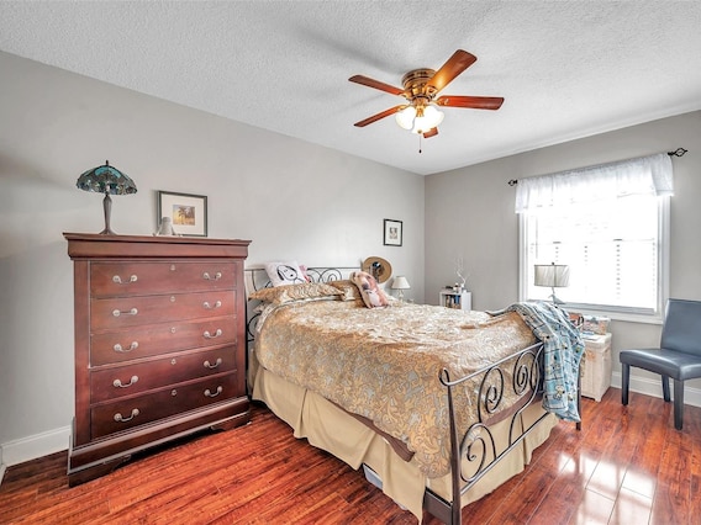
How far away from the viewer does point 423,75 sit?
228 cm

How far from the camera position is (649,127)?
10.1 feet

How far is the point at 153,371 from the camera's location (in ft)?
7.42

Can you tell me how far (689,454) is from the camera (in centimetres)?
207

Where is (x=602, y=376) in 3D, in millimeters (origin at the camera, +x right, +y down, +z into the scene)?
(2437, 1098, 2990)

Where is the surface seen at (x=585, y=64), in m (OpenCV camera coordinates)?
(1.70, -1.42, 2.24)

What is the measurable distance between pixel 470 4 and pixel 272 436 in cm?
310

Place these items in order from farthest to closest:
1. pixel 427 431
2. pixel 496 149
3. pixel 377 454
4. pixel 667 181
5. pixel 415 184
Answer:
pixel 415 184, pixel 496 149, pixel 667 181, pixel 377 454, pixel 427 431

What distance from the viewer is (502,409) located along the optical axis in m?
1.71

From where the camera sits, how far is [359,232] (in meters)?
4.41

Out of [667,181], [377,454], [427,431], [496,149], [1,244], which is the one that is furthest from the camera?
[496,149]

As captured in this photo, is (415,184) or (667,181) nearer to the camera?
(667,181)

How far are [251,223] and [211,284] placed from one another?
3.49ft

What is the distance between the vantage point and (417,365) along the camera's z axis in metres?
1.53

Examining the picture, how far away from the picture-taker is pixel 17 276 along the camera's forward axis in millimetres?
2303

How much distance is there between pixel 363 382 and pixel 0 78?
311 cm

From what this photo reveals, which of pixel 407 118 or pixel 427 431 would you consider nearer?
pixel 427 431

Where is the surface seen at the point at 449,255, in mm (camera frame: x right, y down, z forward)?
(1541, -106, 4887)

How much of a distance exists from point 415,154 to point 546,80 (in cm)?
193

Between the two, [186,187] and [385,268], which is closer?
[186,187]

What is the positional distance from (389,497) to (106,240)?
2.24m

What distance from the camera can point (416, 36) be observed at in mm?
1995

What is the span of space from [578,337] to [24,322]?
388 cm
